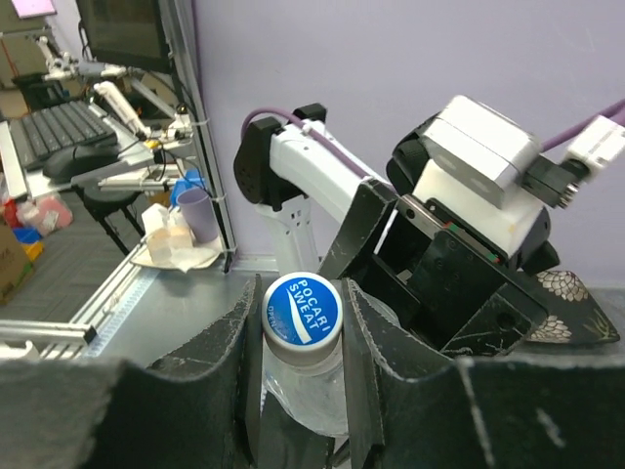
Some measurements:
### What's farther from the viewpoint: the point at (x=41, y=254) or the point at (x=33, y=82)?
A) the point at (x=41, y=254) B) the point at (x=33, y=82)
B

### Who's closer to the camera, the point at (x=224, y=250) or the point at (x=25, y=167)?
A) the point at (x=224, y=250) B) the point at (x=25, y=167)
B

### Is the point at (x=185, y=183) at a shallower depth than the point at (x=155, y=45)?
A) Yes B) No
B

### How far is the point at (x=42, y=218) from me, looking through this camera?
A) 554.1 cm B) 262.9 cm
B

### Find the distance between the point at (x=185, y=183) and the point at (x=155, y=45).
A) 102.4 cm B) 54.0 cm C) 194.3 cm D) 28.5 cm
B

